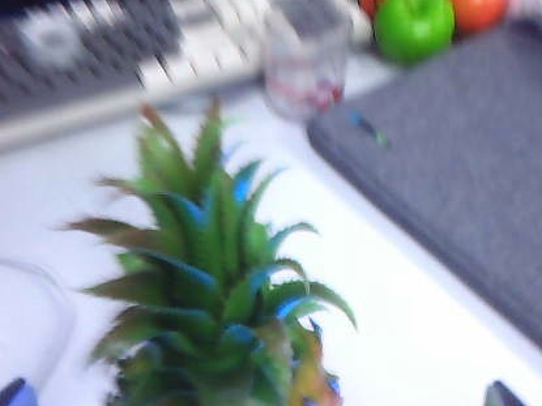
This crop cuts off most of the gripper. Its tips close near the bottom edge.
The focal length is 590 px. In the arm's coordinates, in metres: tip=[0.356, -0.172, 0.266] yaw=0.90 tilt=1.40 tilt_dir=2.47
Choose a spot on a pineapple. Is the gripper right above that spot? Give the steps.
Pineapple: at (212, 350)
Where the gripper would land: below the picture
Gap right in the picture ≈ -0.027 m
Gap up in the picture ≈ 0.064 m
Picture right, in the arm's axes = (cos(yaw), sin(yaw)) = (cos(0.90), sin(0.90)) = (0.622, 0.783)
Picture up, in the arm's axes = (-sin(yaw), cos(yaw)) = (-0.783, 0.622)
Move = gap right × picture right + gap up × picture up = -0.027 × (0.622, 0.783) + 0.064 × (-0.783, 0.622) = (-0.067, 0.019) m
Target = tip + move = (0.356, -0.172) + (-0.067, 0.019) = (0.289, -0.153) m
Distance to move = √((-0.067)² + 0.019²) = 0.070 m
Lined up (within 0.02 m)? 0.070 ≥ 0.02, so no
